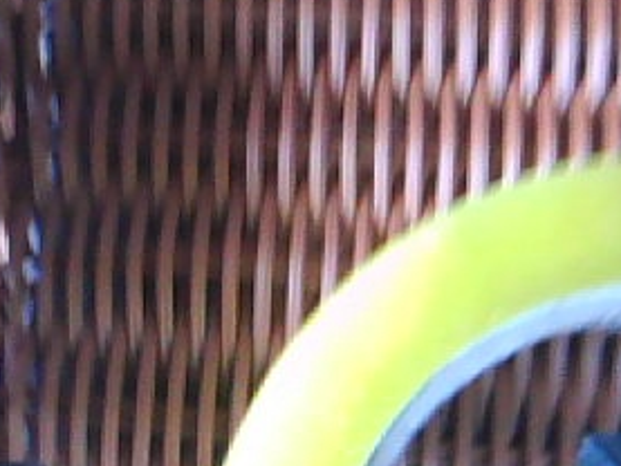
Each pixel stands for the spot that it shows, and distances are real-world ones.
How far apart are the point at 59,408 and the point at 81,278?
0.076ft

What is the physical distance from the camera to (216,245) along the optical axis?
198 mm

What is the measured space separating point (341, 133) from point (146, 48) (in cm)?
3.9

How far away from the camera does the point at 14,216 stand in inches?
7.82

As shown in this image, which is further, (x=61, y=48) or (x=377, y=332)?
(x=61, y=48)

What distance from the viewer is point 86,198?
200mm

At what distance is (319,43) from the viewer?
0.199m

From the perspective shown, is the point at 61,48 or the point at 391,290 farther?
the point at 61,48

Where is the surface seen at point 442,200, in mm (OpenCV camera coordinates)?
(23, -6, 192)

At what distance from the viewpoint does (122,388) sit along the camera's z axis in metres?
0.195

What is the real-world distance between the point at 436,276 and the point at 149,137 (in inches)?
3.17

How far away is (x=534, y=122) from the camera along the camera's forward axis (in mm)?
192

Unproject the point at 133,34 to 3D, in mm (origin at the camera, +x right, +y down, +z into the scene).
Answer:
(-32, -36, 203)

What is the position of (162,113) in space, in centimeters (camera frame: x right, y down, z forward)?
(-2.7, -2.2, 19.9)

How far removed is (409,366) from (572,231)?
0.088 feet

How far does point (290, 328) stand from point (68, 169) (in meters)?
0.050

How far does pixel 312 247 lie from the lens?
0.195 m

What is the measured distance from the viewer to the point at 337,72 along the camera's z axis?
197 mm

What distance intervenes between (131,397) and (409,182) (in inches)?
2.46

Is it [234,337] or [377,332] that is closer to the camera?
[377,332]

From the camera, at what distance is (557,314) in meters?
0.138
